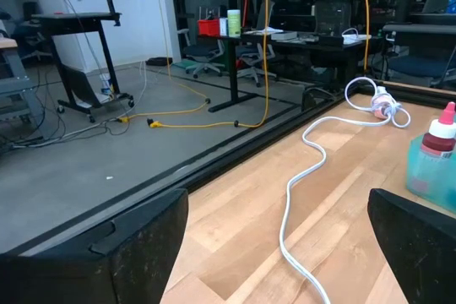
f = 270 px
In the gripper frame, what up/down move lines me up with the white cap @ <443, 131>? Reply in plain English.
For the arm to point straight at the white cap @ <443, 131>, its up/down shift in gripper coordinates is 26mm down.
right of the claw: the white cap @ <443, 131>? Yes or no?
yes
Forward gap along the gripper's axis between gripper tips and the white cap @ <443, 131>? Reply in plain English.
The remaining forward travel before the fingers are even with the white cap @ <443, 131> is 212mm.
